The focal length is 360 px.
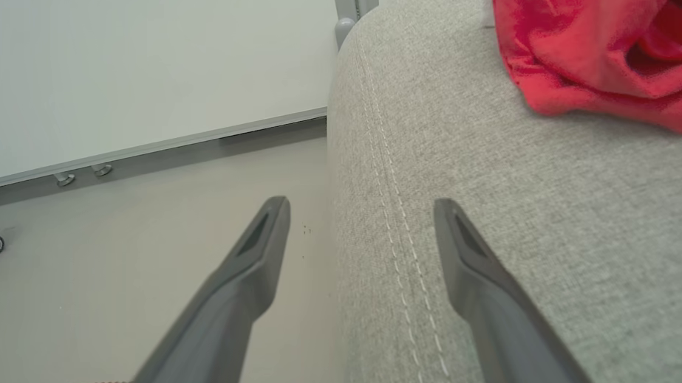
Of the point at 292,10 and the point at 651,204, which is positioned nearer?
the point at 651,204

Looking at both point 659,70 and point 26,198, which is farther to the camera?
point 26,198

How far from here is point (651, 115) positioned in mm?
109

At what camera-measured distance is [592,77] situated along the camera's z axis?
0.115 meters

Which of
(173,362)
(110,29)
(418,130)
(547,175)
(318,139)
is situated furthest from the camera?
(318,139)

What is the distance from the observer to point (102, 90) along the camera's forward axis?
0.654 meters

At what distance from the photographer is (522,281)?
0.103 metres

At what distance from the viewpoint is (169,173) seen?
78.0 centimetres

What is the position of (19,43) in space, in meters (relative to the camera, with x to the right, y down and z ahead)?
(-0.534, -0.245, 0.580)

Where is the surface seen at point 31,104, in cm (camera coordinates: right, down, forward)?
(-56.9, -16.0, 65.1)

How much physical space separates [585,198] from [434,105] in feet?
0.272

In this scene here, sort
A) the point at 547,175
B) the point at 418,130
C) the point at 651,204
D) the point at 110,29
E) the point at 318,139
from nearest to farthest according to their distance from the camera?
1. the point at 651,204
2. the point at 547,175
3. the point at 418,130
4. the point at 110,29
5. the point at 318,139

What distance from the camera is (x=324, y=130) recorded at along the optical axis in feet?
2.596

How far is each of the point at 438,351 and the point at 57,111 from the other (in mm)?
818

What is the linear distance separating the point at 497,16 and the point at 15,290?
81.3cm

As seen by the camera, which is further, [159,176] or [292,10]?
[159,176]

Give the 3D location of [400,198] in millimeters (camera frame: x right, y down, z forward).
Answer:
(25, 3, 151)

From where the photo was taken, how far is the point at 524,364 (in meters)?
0.062

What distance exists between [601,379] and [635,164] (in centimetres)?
6.7

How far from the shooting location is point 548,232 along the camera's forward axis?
0.108 meters

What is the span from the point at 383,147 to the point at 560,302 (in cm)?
10.6

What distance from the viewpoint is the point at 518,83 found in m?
0.154

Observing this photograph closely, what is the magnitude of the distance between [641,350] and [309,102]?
0.691m
